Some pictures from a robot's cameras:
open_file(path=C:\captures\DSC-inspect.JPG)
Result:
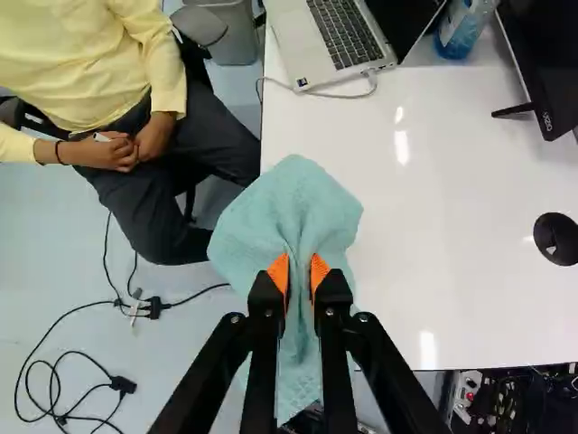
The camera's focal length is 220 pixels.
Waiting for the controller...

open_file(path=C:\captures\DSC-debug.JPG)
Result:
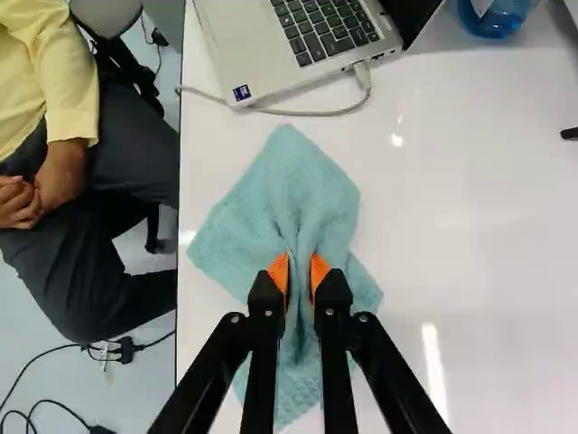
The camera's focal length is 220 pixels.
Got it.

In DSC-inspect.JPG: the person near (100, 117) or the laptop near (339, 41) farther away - the person
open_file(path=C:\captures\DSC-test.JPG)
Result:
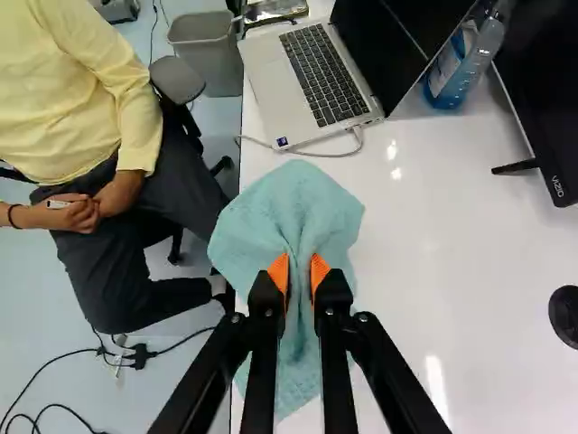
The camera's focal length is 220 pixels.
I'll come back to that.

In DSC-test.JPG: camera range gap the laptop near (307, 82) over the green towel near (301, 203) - 0.250 metres
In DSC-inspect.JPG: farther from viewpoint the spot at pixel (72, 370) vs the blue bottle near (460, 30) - the spot at pixel (72, 370)
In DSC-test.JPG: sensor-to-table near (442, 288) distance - 0.318 metres
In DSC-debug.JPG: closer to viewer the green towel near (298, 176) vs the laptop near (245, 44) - the green towel
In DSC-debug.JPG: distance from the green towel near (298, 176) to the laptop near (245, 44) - 0.197 metres
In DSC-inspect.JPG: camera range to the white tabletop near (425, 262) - 0.343 metres
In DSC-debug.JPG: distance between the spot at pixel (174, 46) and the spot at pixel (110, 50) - 0.923 metres
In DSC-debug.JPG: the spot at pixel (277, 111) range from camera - 0.255 metres
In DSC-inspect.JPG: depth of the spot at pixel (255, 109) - 1.368 metres
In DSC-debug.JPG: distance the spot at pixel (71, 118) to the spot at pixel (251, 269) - 0.512 metres
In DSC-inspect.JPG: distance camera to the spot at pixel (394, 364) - 0.097 metres
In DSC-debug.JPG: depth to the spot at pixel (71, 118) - 0.403 metres
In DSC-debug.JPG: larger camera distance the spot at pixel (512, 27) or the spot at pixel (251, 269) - the spot at pixel (512, 27)
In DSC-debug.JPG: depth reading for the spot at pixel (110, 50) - 0.522 metres
